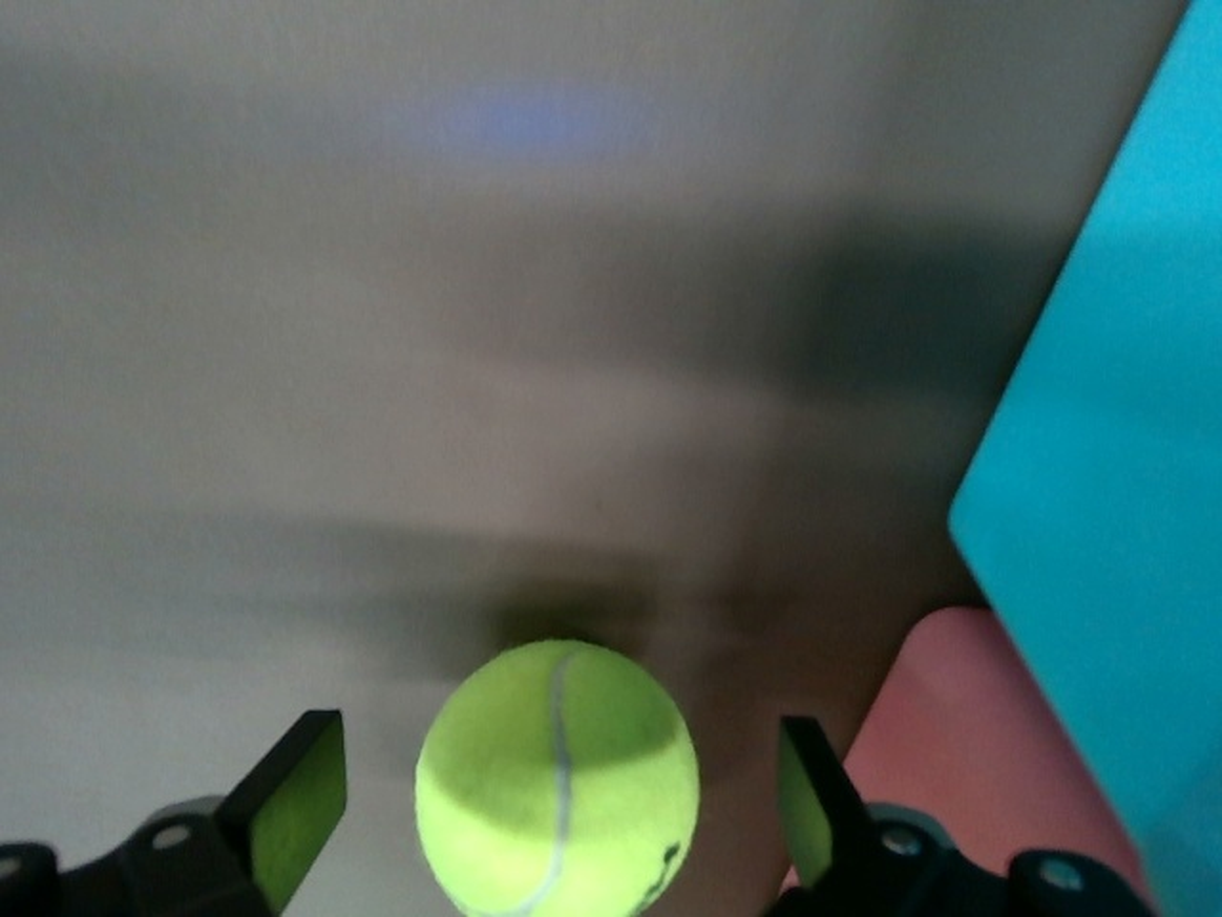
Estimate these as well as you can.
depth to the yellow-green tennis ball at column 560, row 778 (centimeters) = 14.1
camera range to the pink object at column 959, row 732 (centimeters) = 16.7
